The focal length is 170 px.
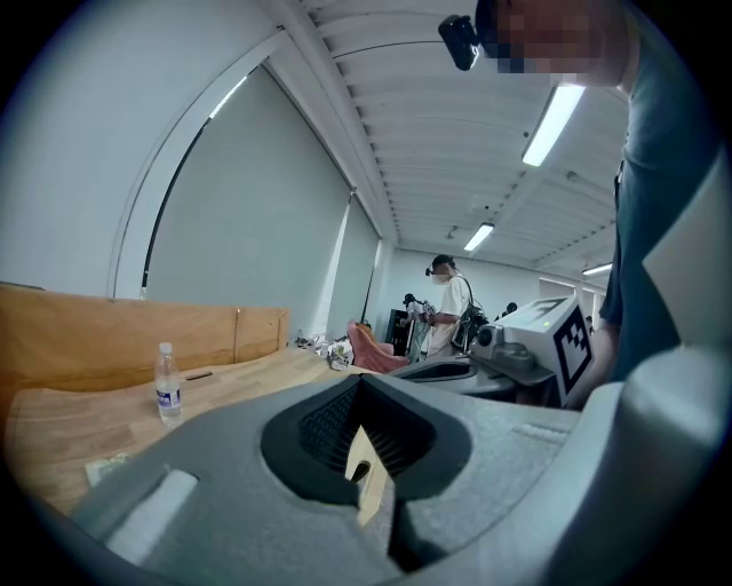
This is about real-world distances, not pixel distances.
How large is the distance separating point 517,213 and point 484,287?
93.10 inches

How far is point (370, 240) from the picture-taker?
338.5 centimetres

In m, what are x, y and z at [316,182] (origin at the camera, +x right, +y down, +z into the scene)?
(-0.470, -1.048, 1.483)

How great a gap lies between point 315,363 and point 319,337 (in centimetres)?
108.8

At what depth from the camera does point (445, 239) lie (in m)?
4.025

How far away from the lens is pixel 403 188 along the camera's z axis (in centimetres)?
249.2

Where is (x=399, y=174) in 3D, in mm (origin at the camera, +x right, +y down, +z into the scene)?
(503, -1676, 2193)

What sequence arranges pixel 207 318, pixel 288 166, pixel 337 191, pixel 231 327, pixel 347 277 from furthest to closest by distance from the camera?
pixel 347 277 → pixel 337 191 → pixel 288 166 → pixel 231 327 → pixel 207 318

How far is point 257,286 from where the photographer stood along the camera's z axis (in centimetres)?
109.4

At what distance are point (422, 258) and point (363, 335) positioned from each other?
10.972 feet

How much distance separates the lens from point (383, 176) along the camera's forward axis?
2.322m

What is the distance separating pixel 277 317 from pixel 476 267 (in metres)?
4.866

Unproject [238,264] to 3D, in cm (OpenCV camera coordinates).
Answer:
(-77.1, -15.7, 91.3)

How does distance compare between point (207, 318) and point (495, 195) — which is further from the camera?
point (495, 195)

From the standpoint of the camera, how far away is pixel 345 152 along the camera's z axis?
1.624 m

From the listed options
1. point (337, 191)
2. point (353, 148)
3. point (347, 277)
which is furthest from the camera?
point (347, 277)

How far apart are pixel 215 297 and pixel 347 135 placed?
186.4 centimetres

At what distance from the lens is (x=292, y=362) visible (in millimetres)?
900

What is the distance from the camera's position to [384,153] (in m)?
1.855

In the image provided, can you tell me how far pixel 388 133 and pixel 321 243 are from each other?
1467 mm

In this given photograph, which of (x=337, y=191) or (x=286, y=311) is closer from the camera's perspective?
(x=286, y=311)

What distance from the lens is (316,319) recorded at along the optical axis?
194.4 cm

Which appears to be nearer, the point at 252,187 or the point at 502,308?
the point at 252,187
